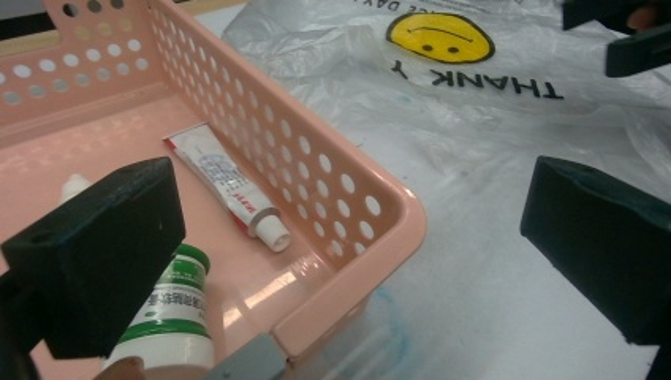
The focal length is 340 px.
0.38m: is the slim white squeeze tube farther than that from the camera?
Nope
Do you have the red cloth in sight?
Nope
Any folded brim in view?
Nope
